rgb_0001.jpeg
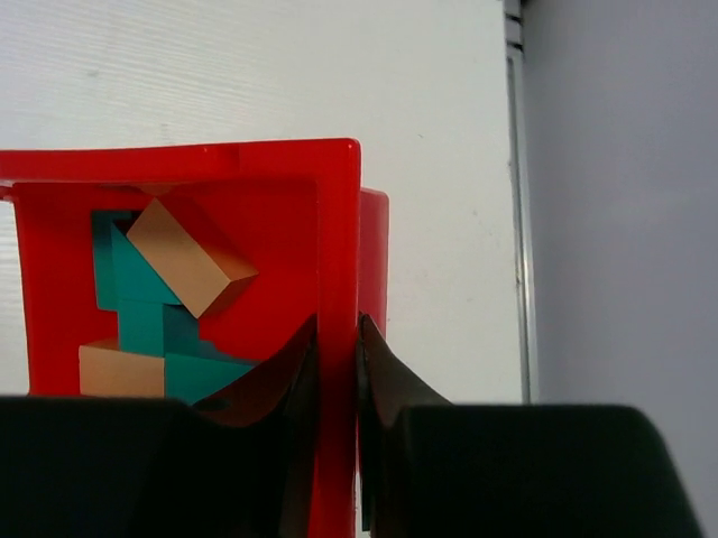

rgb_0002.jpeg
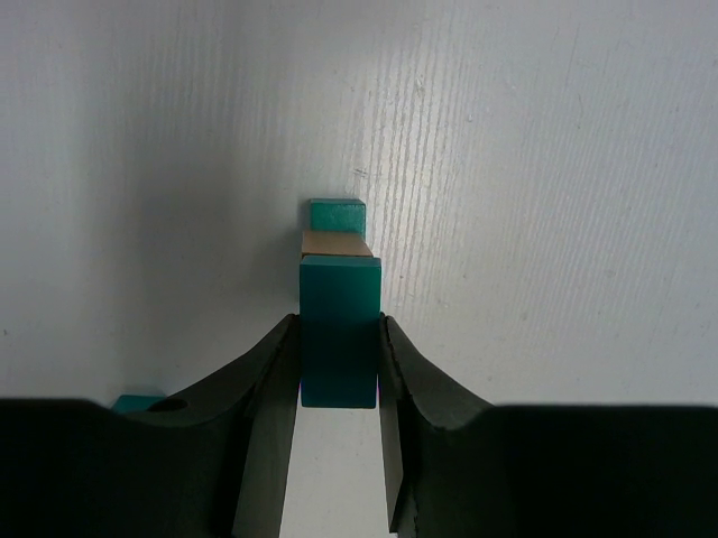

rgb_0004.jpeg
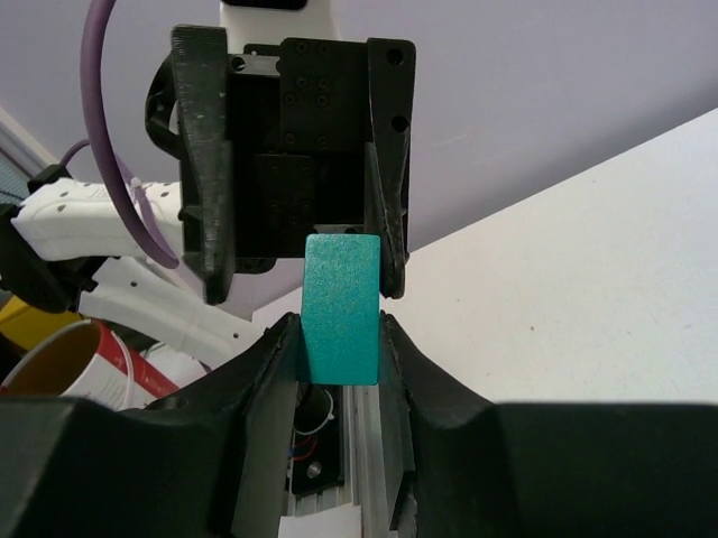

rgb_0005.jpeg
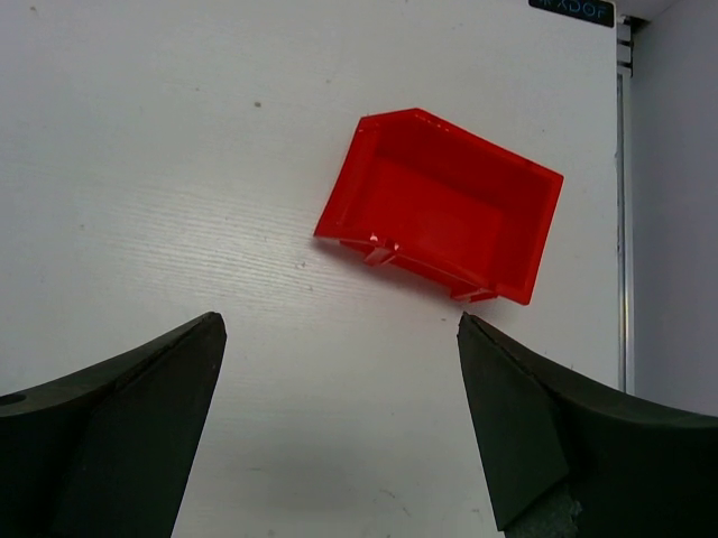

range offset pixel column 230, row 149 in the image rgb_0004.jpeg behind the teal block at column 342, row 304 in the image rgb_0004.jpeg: 1 in.
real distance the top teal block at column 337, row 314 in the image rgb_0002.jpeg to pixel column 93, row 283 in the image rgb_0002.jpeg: 6 in.
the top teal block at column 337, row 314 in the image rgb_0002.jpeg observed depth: 5 in.
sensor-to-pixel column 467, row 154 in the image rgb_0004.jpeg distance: 28 in.
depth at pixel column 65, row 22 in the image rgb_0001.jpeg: 11 in.
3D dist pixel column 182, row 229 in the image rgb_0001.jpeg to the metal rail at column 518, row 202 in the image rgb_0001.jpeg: 13 in.
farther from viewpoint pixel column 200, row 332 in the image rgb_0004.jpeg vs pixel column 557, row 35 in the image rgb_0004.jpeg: Pixel column 557, row 35 in the image rgb_0004.jpeg.
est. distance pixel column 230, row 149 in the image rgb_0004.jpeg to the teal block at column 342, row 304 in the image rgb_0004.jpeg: 3 in.
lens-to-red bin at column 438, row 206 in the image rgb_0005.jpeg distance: 17 in.
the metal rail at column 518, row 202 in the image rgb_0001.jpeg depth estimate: 16 in.
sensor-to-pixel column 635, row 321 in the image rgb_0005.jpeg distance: 18 in.
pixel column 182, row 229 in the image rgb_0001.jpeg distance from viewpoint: 7 in.
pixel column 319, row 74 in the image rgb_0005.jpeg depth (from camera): 17 in.
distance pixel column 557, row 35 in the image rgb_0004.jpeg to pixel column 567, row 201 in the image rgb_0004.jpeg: 9 in.
